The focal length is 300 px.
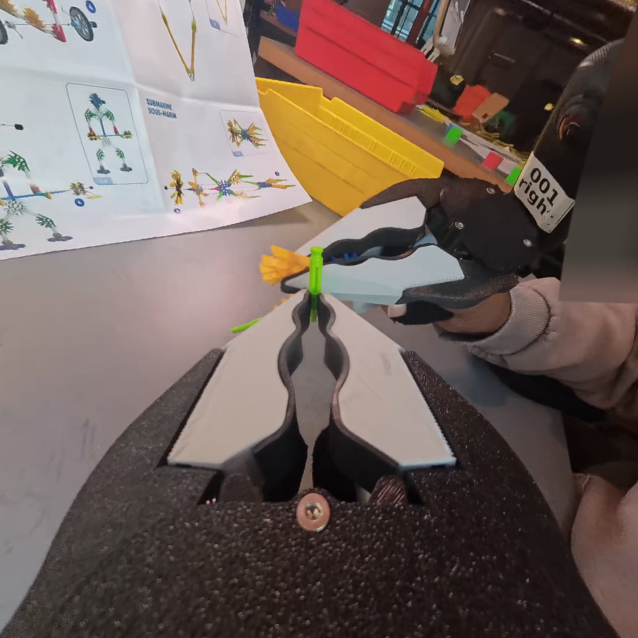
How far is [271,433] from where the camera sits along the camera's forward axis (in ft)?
0.23

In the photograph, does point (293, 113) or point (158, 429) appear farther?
point (293, 113)

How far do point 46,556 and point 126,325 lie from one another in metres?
0.13

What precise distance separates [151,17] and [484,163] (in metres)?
0.62

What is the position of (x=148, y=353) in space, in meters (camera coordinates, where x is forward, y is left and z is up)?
(0.207, 0.120, -0.025)

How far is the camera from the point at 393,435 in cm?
6.9

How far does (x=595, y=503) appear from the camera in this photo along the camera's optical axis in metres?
0.25

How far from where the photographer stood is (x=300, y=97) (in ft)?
1.74

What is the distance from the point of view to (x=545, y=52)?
13.906ft

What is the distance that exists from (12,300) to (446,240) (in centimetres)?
28.9

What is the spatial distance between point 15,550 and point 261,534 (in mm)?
158

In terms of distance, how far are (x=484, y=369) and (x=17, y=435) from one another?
1.299 feet

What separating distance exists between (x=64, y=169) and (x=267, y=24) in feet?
8.13

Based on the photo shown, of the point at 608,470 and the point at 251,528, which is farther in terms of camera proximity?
the point at 608,470

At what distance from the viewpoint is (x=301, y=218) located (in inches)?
16.59

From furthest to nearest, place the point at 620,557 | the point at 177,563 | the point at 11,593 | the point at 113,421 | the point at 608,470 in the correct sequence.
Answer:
1. the point at 608,470
2. the point at 620,557
3. the point at 113,421
4. the point at 11,593
5. the point at 177,563

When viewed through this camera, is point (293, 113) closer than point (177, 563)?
No

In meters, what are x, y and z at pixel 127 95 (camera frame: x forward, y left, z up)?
(0.265, 0.169, 0.196)

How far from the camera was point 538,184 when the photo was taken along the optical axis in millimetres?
174

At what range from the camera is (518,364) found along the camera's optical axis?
0.28 m

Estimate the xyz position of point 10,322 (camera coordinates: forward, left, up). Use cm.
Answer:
(18.7, 19.6, -0.3)

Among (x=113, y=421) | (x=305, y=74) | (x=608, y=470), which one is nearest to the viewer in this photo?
(x=113, y=421)

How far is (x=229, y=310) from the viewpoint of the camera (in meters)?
0.26
